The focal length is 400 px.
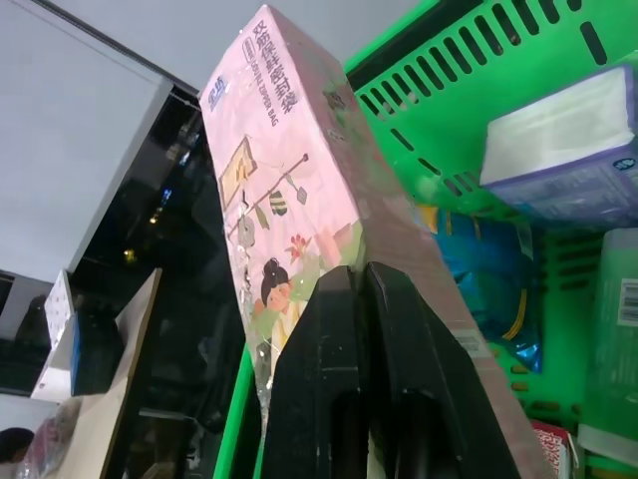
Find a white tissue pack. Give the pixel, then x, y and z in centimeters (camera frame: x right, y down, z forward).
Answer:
(568,139), at (13.5, -5.5, 21.1)

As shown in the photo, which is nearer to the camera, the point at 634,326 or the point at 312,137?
the point at 312,137

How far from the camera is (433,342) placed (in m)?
0.068

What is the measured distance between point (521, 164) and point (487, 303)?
96 mm

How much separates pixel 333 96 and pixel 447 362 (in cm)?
11.4

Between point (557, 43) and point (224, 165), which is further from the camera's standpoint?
point (557, 43)

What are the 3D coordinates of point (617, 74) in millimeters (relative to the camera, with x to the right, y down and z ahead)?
(154, -86, 201)

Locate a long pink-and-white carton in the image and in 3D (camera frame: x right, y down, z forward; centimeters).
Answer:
(289, 179), at (-1.0, -2.1, 13.5)

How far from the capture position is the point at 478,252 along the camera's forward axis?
0.272 metres

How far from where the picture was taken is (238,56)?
16.9 centimetres

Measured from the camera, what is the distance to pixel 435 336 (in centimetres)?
7.0

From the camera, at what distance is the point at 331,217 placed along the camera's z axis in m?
0.116

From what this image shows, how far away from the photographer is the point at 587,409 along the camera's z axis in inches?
8.42

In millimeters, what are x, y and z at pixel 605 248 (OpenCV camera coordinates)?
(176, 5, 238)

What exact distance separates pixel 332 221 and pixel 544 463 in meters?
0.083

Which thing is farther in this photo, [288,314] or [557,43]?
[557,43]

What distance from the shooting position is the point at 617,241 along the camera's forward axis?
23.3cm

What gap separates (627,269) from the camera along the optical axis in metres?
0.223

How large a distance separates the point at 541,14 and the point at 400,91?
9.0 centimetres
